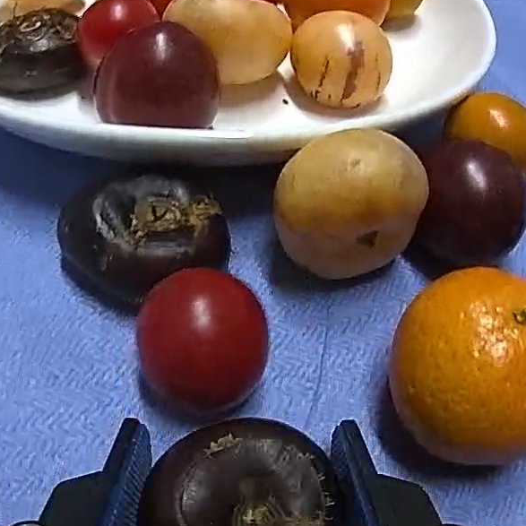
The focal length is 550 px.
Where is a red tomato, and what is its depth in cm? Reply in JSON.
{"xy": [202, 330], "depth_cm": 11.7}
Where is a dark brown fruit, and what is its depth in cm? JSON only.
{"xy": [237, 504], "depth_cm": 9.7}
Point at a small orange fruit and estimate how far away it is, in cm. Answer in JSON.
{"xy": [486, 358], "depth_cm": 10.5}
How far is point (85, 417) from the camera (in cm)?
13.0
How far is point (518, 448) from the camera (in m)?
0.106
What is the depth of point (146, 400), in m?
0.134
